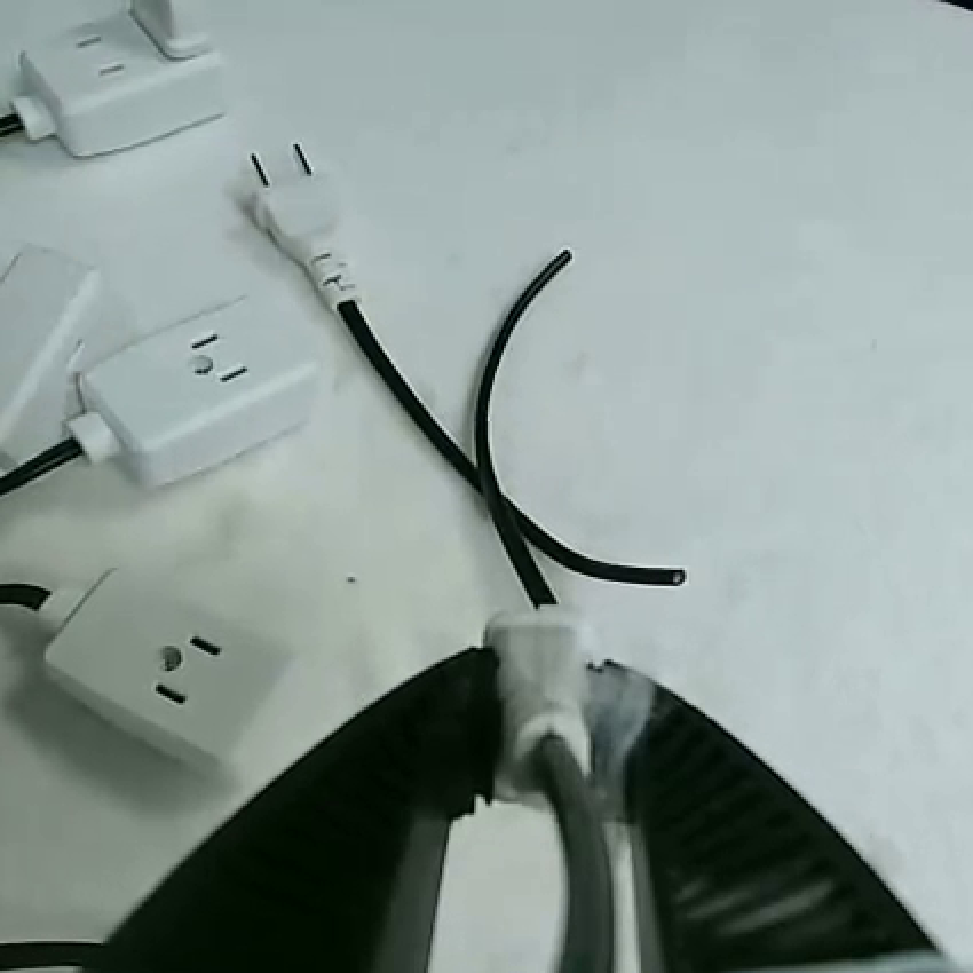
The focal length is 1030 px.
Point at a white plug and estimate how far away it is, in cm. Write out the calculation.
Position in the image: (131, 78)
Opposite edges: (19, 115), (209, 46)
Size in pixels = sqrt((209 - 19)^2 + (115 - 46)^2) = 202 px
Actual size ≈ 5.3 cm
Distance from the camera = focal length * actual size / size in pixels = 1030 * 5.3 / 202 = 27.0 cm
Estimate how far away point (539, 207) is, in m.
0.31
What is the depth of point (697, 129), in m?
0.34
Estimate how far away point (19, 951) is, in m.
0.20
